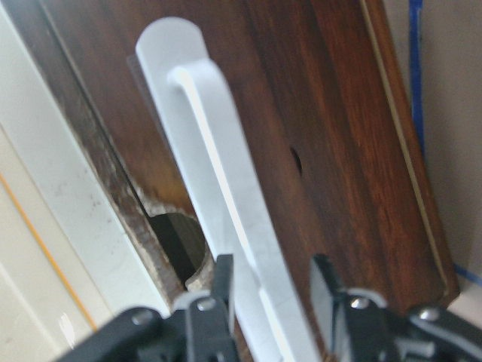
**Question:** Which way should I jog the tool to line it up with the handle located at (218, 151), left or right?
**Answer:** left

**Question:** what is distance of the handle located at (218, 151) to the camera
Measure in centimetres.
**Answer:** 15.6 centimetres

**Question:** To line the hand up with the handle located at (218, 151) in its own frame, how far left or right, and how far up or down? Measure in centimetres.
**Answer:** left 2.4 centimetres / up 5.1 centimetres

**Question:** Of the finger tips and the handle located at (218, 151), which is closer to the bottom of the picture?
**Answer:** the finger tips

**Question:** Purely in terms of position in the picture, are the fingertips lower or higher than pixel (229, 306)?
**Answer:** higher

